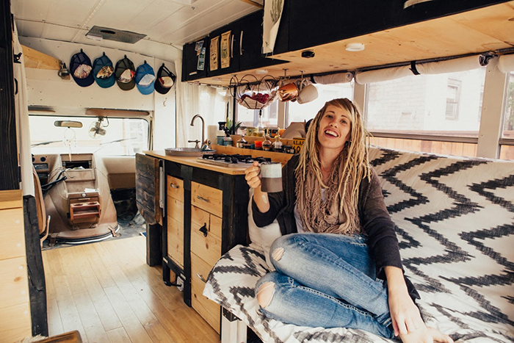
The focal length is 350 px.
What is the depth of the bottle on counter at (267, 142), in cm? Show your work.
Edges: (267, 135), (265, 150)
Actual size ≈ 13.6 cm
Size in the image = √((267 - 265)² + (150 - 135)²) = 15 px
Depth = focal length · actual size / size in the image = 350 · 13.6 / 15 = 317.3 cm
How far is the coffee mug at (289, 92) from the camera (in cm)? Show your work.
Edges: (277, 92), (298, 92)
Actual size ≈ 17.8 cm
Size in the image = 298 - 277 = 21 px
Depth = focal length · actual size / size in the image = 350 · 17.8 / 21 = 296.7 cm
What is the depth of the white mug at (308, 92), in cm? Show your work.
Edges: (296, 100), (317, 90)
Actual size ≈ 19.3 cm
Size in the image = √((317 - 296)² + (100 - 90)²) = 23 px
Depth = focal length · actual size / size in the image = 350 · 19.3 / 23 = 293.7 cm
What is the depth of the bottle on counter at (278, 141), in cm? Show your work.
Edges: (277, 128), (281, 150)
Actual size ≈ 18.1 cm
Size in the image = √((281 - 277)² + (150 - 128)²) = 22 px
Depth = focal length · actual size / size in the image = 350 · 18.1 / 22 = 288.0 cm
